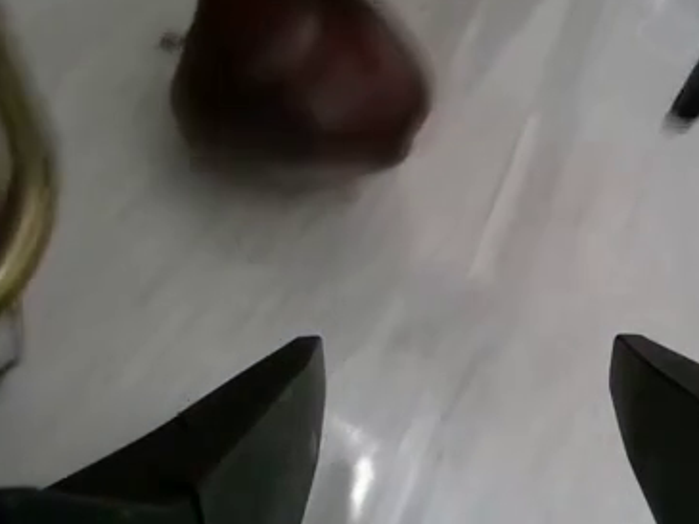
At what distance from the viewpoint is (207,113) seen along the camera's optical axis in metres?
0.176

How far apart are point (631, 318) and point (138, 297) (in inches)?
6.91

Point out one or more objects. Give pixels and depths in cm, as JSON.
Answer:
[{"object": "apple", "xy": [293, 75], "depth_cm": 16.5}]

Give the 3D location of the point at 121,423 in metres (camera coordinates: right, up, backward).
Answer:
(-0.061, -0.044, -0.174)

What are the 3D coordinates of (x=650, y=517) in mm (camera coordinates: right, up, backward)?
(103, -87, -202)

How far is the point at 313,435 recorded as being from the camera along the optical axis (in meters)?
0.098

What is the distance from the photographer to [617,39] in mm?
290

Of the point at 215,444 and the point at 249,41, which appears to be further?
the point at 249,41

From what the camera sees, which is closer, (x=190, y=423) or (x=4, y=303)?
(x=190, y=423)

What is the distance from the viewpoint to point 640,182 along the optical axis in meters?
0.259

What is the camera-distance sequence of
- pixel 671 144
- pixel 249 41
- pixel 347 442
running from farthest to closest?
1. pixel 671 144
2. pixel 347 442
3. pixel 249 41

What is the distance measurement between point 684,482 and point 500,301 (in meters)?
0.141

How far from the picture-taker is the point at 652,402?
8.6 cm

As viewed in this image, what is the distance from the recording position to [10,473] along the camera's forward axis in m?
0.163

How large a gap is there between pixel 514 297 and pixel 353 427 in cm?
7.6

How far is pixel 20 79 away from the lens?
0.202 m

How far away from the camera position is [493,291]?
0.720 ft

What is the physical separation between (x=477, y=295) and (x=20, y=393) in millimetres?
141
